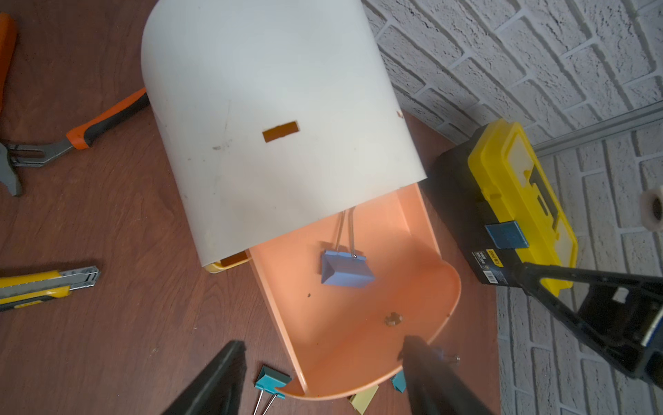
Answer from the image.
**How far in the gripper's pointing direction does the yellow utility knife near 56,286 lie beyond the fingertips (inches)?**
4.9

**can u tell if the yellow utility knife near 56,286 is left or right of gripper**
left

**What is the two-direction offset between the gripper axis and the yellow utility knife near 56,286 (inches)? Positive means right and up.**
[-11.3, -3.4]

